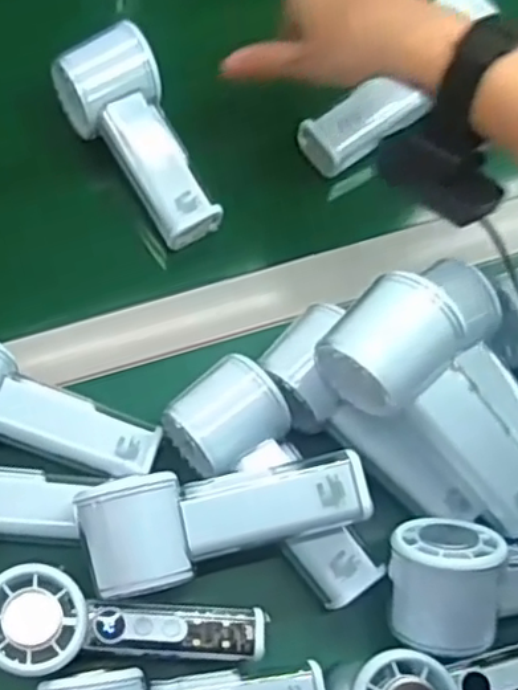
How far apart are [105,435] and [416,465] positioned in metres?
0.181

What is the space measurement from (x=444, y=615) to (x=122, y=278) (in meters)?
0.554

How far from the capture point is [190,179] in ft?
1.768

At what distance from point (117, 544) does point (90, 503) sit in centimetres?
2.6

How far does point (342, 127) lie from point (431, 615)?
0.329 metres

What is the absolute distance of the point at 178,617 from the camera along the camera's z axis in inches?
15.83

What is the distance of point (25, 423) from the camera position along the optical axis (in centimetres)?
44.2

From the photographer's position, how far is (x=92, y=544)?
38.9 cm

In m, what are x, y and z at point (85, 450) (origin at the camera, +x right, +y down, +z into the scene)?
(-0.103, 0.064, 0.444)

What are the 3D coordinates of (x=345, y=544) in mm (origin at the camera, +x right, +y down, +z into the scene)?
(47, 116, 443)

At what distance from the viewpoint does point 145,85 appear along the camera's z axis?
55.5cm

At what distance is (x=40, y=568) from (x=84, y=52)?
34.8cm

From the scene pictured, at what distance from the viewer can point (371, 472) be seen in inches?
18.75

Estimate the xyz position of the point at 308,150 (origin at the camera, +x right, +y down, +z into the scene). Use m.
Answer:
(0.029, -0.130, 0.590)

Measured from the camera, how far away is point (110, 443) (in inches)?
17.60

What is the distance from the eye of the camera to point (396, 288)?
16.95 inches

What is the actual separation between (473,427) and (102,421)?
8.08 inches

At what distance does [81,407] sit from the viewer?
1.495 feet
